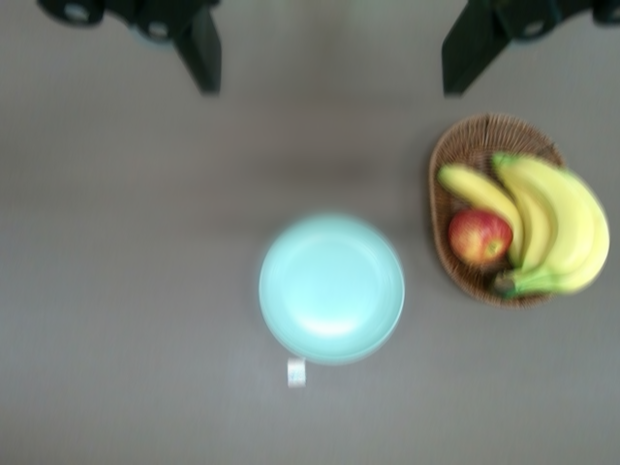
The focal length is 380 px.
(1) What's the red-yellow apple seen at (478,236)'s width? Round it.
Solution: 0.08 metres.
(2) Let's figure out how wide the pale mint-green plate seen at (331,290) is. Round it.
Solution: 0.20 metres.
